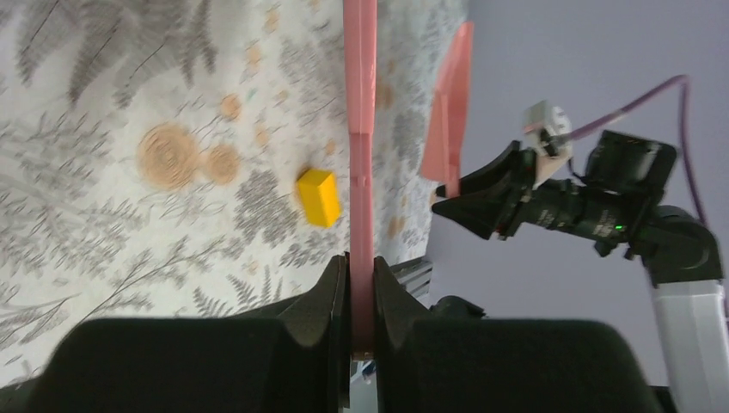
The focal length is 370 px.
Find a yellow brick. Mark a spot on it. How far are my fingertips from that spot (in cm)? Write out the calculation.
Where the fingertips would meet: at (360, 257), depth: about 14.9 cm
Yellow brick: at (317, 182), depth: about 33.2 cm
Ahead = object depth - fingertip depth = 33.2 - 14.9 = 18.3 cm
Right of the fingertips: about -4.1 cm
Down from the fingertips: about -4.4 cm
Total distance = sqrt(ahead^2 + right^2 + down^2) = sqrt(18.3^2 + (-4.1)^2 + (-4.4)^2) = 19.3 cm
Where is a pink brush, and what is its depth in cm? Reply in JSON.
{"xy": [360, 145], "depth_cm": 12.2}
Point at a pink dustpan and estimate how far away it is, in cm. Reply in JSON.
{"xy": [438, 168], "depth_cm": 37.8}
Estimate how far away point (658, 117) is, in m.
0.70
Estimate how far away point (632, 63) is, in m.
0.71
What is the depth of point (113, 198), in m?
0.19
